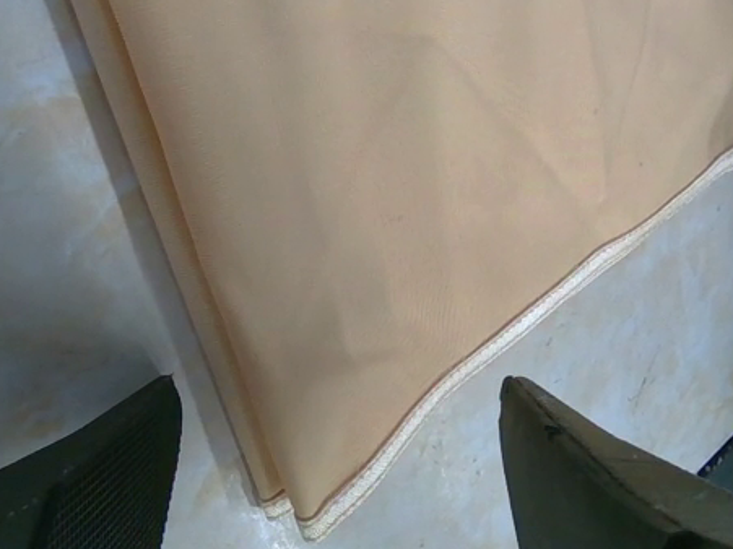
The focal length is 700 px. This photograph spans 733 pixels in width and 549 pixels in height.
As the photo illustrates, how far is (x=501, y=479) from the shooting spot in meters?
0.250

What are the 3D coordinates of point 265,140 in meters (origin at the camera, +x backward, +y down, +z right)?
(-0.151, -0.028, -0.022)

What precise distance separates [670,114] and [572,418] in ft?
0.584

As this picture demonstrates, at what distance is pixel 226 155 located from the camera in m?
0.146

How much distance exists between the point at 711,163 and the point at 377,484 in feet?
0.631

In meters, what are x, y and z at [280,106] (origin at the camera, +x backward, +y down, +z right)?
(-0.151, -0.036, -0.019)

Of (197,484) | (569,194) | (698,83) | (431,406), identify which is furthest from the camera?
(698,83)

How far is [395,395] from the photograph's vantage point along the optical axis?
0.193 meters

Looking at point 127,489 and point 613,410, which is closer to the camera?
point 127,489

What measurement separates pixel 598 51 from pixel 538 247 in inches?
2.47

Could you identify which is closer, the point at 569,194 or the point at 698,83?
the point at 569,194

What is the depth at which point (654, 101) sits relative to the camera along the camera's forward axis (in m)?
0.250

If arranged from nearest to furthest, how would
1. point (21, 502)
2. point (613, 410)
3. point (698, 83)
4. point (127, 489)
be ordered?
point (21, 502) → point (127, 489) → point (698, 83) → point (613, 410)

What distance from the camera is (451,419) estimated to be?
0.221 metres

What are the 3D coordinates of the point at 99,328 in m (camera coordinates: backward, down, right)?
(-0.137, 0.011, -0.053)

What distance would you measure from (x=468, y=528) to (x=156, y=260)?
0.160m

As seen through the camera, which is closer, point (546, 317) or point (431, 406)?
point (431, 406)

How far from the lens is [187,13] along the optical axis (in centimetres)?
13.3

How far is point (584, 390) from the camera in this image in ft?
0.893

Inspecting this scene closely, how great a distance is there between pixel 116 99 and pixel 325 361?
0.258ft

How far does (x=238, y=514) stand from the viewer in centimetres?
17.3

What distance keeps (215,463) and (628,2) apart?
0.185m

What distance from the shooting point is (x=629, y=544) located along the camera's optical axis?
0.269 feet
